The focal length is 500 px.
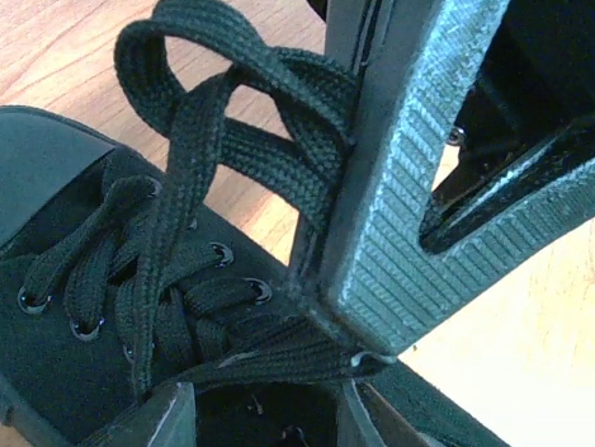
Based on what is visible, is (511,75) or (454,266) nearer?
(454,266)

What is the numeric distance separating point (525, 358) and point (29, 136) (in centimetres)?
21.0

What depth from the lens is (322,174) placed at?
0.244 feet

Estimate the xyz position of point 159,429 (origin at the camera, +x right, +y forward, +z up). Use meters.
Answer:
(-0.022, 0.077, -0.033)

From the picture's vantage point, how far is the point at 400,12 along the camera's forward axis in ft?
0.25

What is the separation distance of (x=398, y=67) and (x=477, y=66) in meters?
0.01

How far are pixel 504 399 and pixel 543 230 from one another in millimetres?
148

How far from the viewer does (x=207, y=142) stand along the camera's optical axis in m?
0.07

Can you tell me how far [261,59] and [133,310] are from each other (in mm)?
83

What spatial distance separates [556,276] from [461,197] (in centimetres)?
18.5

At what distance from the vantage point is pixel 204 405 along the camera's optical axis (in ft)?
0.40

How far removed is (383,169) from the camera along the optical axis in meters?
0.07

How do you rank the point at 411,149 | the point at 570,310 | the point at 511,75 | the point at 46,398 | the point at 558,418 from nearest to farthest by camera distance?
the point at 411,149 → the point at 511,75 → the point at 46,398 → the point at 558,418 → the point at 570,310

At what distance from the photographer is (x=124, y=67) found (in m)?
0.07

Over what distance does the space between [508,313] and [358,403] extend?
16.2 cm

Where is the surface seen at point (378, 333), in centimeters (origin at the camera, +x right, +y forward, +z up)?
(1.1, 7.0, -1.5)

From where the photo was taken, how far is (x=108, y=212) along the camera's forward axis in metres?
0.14

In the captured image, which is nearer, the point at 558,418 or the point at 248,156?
the point at 248,156

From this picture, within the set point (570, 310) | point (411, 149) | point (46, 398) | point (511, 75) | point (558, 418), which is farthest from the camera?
point (570, 310)

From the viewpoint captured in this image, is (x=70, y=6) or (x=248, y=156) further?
(x=70, y=6)

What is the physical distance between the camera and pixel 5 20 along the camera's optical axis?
227 mm

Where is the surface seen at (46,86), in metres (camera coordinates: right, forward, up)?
(-0.112, 0.215, 0.061)

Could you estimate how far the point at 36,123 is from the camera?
15.6 centimetres
